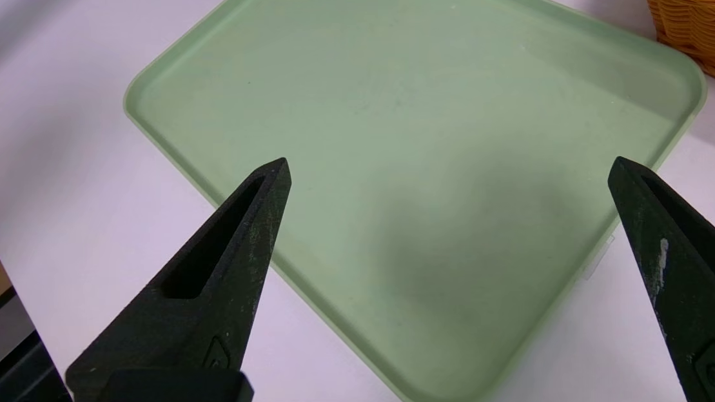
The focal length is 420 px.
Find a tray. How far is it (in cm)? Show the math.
Position in the image: (450, 101)
Edge pixels: (277, 271), (547, 1)
Size in the image = √((547 − 277)² + (271 − 1)²) = 382 px
Real size ≈ 27.3 cm
Depth = focal length × real size ÷ size in the image = 420 × 27.3 ÷ 382 = 30.0 cm
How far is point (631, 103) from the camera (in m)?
0.268
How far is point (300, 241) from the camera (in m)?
0.273
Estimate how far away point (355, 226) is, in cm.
26.9
